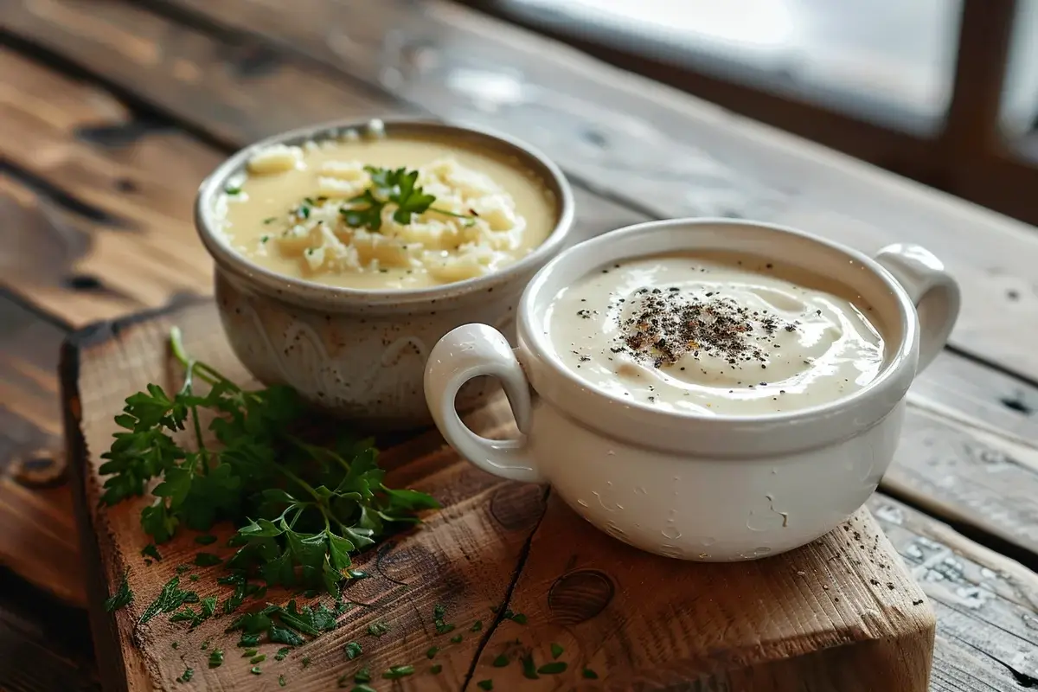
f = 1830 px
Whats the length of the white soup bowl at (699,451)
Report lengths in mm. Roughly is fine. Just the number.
150
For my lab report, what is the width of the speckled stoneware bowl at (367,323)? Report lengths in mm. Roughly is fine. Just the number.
123
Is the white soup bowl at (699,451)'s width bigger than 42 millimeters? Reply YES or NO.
YES.
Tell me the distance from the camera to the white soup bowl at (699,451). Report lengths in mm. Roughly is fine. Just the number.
520
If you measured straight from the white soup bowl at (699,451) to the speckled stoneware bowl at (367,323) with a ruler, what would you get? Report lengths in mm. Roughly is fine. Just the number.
142
